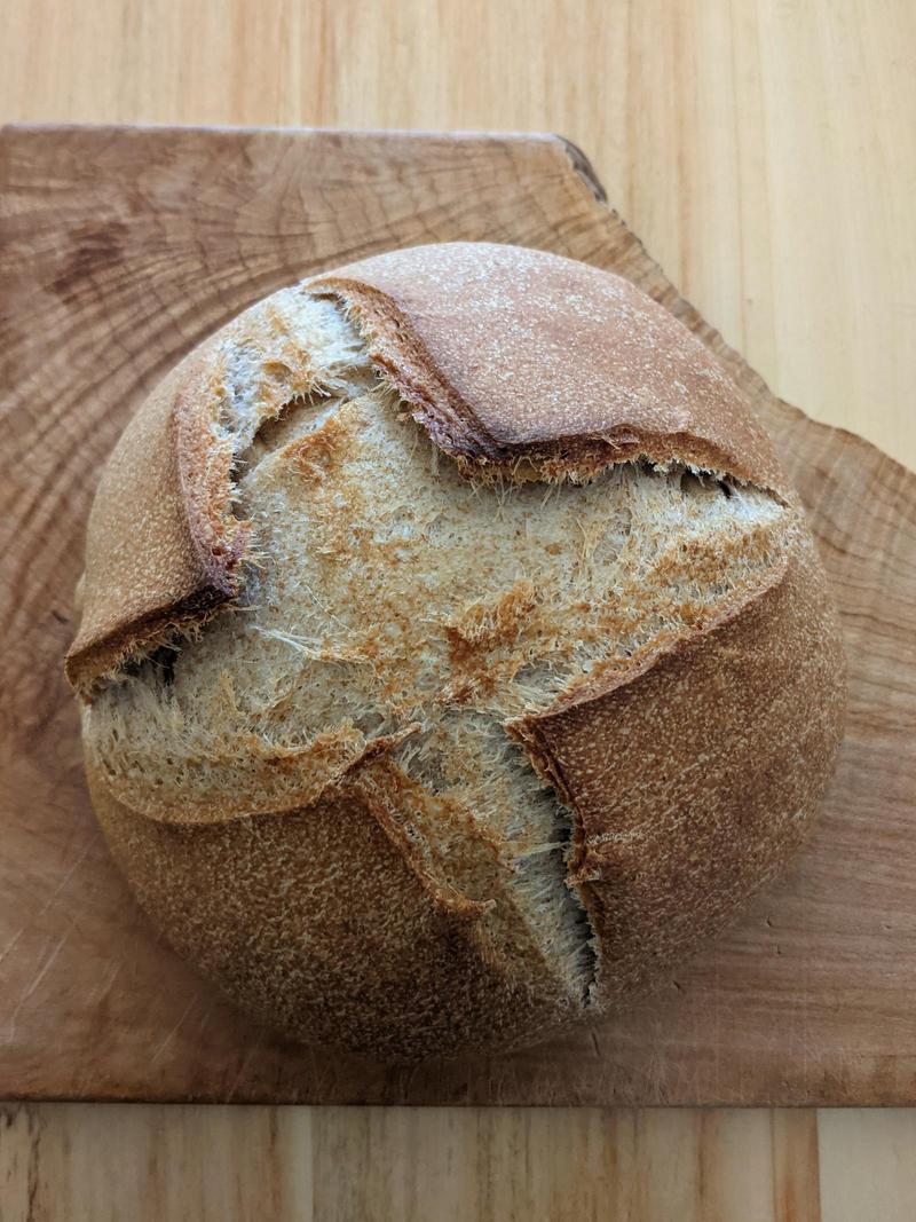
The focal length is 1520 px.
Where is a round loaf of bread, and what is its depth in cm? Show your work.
Position in the image: (452, 653)
Edges: (397, 1056), (507, 250)
Span in pixels = √((507 − 397)² + (1056 − 250)²) = 813 px
Physical span ≈ 22.0 cm
Depth = focal length × physical span / span in pixels = 1520 × 22.0 / 813 = 41.1 cm
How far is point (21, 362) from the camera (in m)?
0.531
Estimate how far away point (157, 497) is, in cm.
42.1
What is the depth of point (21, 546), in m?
0.521
